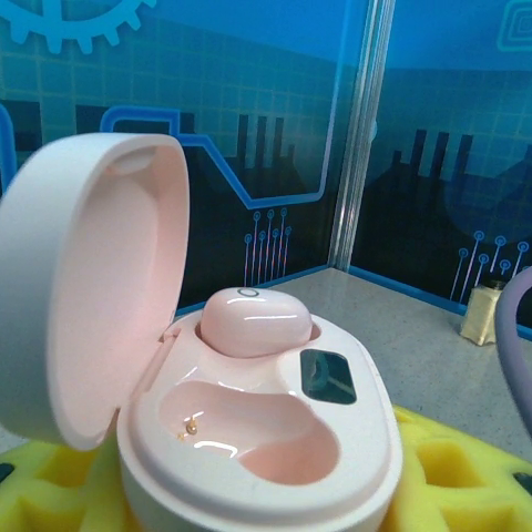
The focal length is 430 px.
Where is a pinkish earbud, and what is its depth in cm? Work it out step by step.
Position in the image: (246, 321)
Edge pixels: (201, 323), (311, 323)
Size in pixels = 311 − 201 = 110 px
Real size ≈ 2.2 cm
Distance = focal length × real size / size in pixels = 430 × 2.2 / 110 = 8.6 cm
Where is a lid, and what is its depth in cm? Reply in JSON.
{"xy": [113, 293], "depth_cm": 8.0}
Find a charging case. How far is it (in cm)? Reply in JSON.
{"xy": [278, 442], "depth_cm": 6.4}
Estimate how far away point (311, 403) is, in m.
0.066
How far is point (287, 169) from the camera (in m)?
0.797
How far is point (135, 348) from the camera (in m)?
0.084
